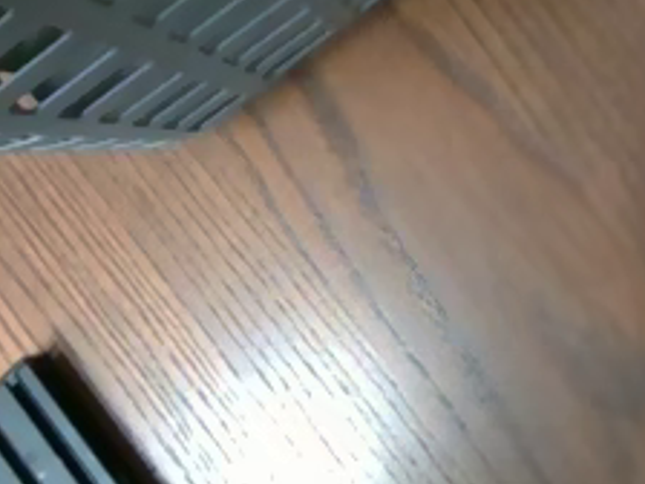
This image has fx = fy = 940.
Point (67, 122) sits 23.9 cm from the camera.
Between point (341, 396) and point (128, 113), the one that comes first in depth is point (128, 113).
Relative to the camera, point (228, 462) sits at a depth of 36.5 cm.
Point (128, 113) and point (640, 191) are 18.2 cm apart.
Along the camera's viewing axis, point (321, 246) is 36.0 cm out.
In camera coordinates, point (295, 211) has a depth of 36.2 cm.
